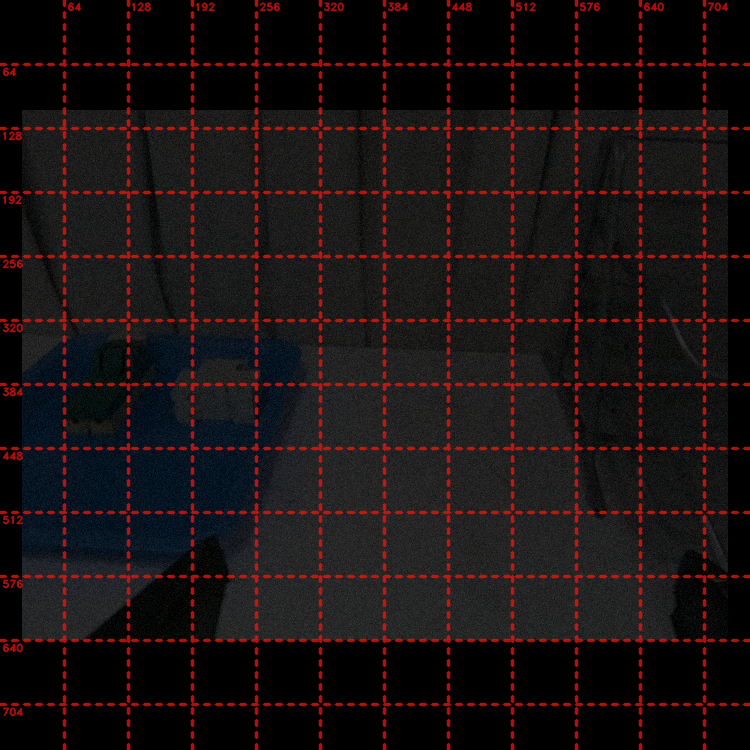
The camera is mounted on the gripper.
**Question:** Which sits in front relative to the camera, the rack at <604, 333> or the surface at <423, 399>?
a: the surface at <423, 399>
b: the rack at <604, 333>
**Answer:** b

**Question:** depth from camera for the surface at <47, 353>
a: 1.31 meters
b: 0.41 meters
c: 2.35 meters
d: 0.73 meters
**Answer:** d

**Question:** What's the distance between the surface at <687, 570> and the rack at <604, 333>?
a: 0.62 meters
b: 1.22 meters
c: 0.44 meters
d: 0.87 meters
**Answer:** c

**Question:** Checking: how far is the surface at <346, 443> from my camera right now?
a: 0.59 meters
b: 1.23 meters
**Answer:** a

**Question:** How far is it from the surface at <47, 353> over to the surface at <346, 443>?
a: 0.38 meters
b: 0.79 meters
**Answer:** a

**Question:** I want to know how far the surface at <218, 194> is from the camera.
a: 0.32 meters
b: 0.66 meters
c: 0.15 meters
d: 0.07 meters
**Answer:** b

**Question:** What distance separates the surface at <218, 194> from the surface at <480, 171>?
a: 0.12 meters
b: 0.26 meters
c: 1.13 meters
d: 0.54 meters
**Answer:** b

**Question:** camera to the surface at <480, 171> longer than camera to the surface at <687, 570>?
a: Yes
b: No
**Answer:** a

